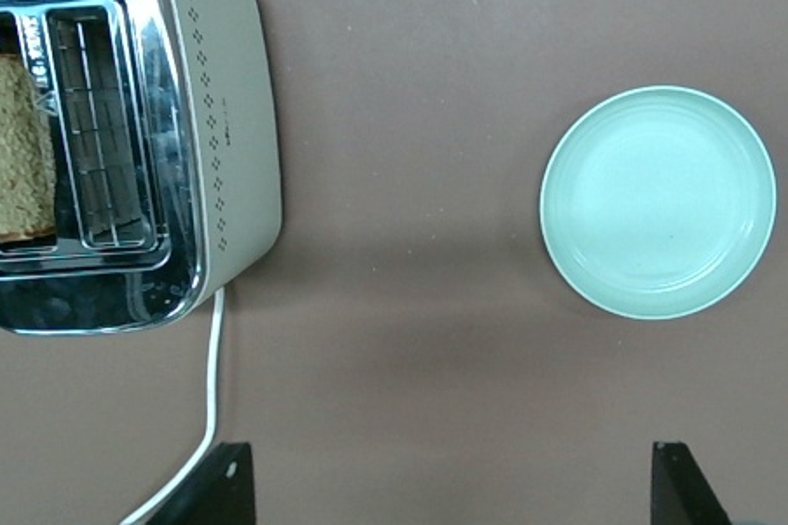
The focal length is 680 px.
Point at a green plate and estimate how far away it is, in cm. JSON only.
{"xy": [656, 206], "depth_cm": 58.1}
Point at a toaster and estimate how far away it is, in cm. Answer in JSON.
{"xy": [136, 35], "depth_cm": 38.1}
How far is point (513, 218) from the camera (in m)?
0.588
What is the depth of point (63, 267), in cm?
40.1
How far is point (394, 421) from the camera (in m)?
0.616
